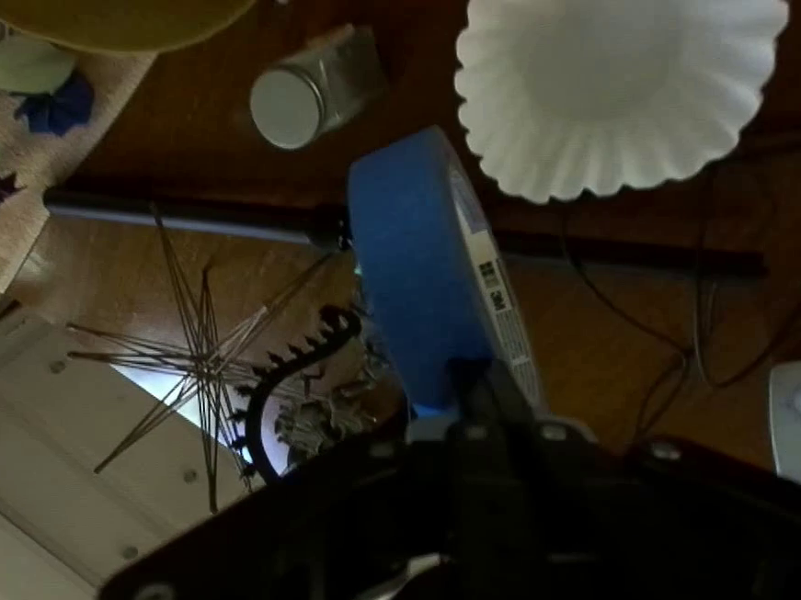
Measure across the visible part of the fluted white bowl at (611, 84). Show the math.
True size ~ 15.0 cm
Opposite edges: (462, 102), (762, 102)
Apparent size = 762 - 462 = 300 px
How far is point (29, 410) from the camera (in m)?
1.622
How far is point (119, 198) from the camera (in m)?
0.567
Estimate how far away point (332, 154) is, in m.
0.496
